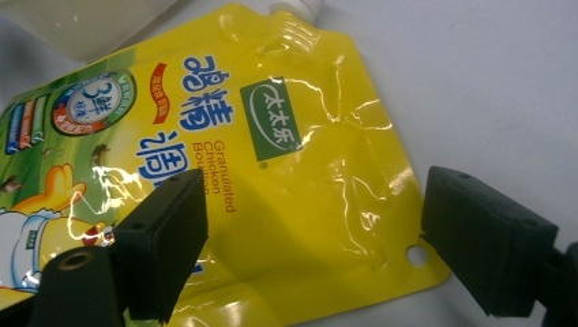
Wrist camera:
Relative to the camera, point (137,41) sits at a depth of 18 centimeters.
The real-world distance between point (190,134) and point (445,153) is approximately 10 centimeters.
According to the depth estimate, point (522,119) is 11 centimeters from the camera.
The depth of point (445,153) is 11 centimeters.
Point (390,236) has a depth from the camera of 10 centimeters.
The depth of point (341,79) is 12 centimeters.
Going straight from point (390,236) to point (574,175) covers 7 centimeters.
